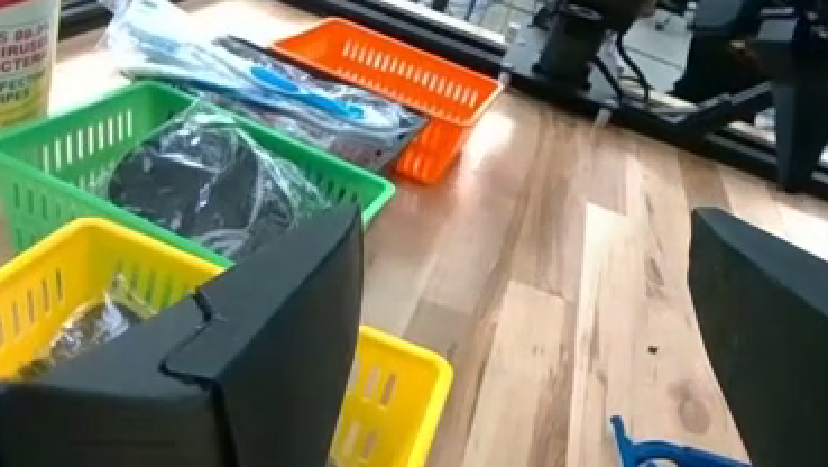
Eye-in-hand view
Prompt: Work out how far left or right the green tray @ x=54, y=153 is from the claw. A rough figure will do.
Response: left by 205 mm

Prompt: How far forward of the tool tip is the green tray @ x=54, y=153, along the tool axis? A rough figure will do.
Response: 217 mm

